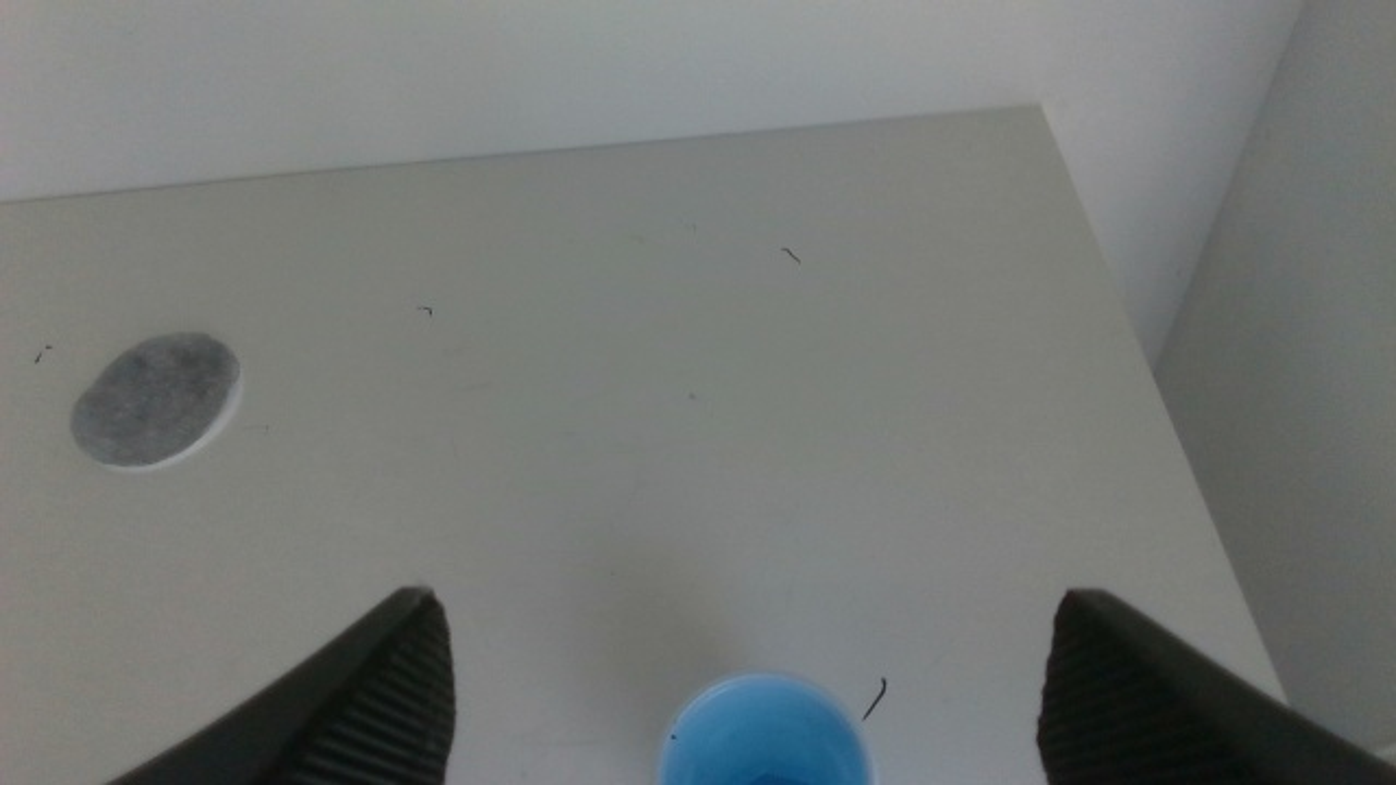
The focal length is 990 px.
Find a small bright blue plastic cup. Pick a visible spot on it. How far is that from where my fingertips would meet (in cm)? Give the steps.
Where the fingertips would meet: at (753, 653), depth ≈ 11.9 cm
Small bright blue plastic cup: at (762, 733), depth ≈ 36.3 cm
Ahead = object depth - fingertip depth = 36.3 - 11.9 = 24.4 cm
Right of the fingertips ≈ 1.7 cm
Down from the fingertips ≈ 9.4 cm
Distance = √(ahead² + right² + down²) = √(24.4² + 1.7² + 9.4²) = 26.2 cm
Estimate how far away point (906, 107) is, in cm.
61.4
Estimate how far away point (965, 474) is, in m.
0.461
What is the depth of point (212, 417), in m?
0.527
